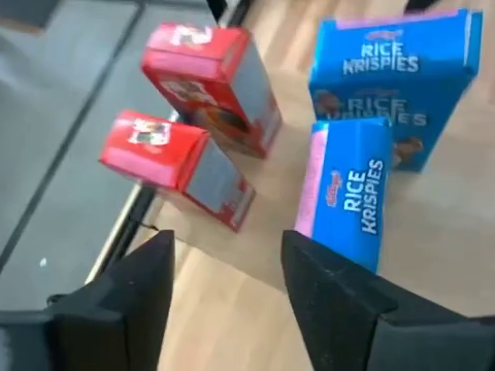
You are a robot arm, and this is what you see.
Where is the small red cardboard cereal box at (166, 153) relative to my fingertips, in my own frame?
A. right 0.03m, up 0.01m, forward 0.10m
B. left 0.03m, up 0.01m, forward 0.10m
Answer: B
